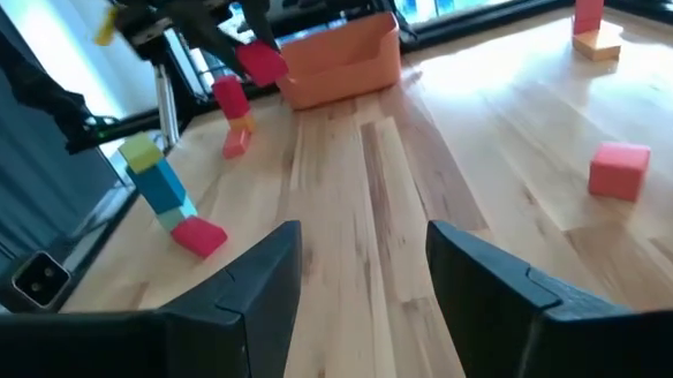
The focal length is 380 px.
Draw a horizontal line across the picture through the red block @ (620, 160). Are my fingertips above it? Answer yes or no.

No.

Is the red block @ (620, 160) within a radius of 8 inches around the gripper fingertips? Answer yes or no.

No.

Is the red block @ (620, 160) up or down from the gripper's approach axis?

Down.

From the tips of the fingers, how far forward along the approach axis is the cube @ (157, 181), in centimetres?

25.0 centimetres.

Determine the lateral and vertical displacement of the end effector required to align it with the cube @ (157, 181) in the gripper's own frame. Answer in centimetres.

18.9 centimetres left, 8.5 centimetres down.

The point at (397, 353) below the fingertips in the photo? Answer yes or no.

Yes.

